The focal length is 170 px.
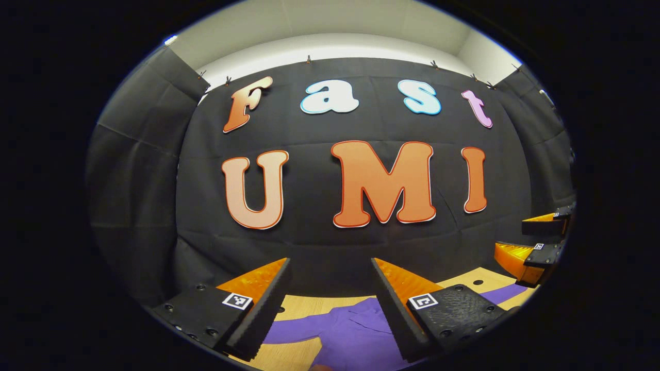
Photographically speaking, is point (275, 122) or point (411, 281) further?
point (275, 122)

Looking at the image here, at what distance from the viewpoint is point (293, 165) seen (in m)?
0.586

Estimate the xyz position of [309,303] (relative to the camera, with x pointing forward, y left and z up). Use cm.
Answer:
(58.6, 9.2, -57.7)

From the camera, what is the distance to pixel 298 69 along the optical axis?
0.628m

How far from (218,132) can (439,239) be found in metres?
1.139

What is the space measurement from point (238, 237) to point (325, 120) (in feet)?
2.136

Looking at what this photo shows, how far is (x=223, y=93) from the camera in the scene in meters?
0.668

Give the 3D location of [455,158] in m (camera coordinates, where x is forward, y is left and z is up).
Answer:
(0.525, -0.524, 0.158)

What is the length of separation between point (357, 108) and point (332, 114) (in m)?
0.106

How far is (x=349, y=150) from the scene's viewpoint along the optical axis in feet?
1.846

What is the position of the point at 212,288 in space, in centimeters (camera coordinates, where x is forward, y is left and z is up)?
(6.5, 7.2, -6.8)

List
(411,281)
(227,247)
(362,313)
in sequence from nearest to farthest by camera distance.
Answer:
1. (411,281)
2. (362,313)
3. (227,247)

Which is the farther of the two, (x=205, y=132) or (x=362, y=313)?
(x=205, y=132)

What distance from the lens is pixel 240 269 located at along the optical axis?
0.613 meters

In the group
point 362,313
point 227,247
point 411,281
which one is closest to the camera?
point 411,281

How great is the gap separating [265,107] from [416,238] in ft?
2.947

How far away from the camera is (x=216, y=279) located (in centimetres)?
59.8

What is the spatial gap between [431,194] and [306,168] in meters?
0.478

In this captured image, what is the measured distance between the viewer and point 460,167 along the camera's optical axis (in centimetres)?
52.2

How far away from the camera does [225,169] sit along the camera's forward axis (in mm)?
610

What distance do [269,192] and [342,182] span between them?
27.0 centimetres

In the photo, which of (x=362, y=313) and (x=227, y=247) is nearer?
(x=362, y=313)

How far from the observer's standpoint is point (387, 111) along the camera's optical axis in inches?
22.77
